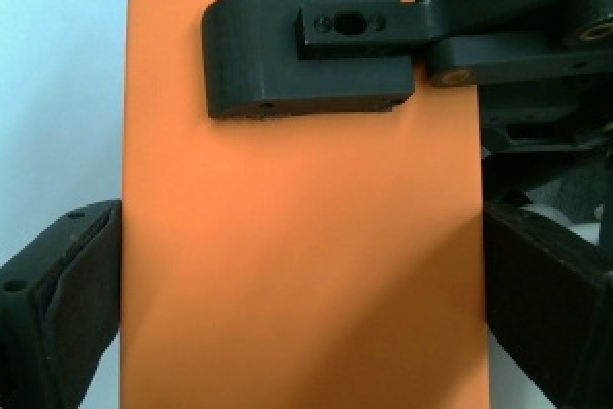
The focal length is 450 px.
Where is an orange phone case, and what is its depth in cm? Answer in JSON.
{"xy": [304, 362], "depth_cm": 8.4}
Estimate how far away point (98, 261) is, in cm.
8.0
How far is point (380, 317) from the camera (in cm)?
8.5
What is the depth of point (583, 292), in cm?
6.5
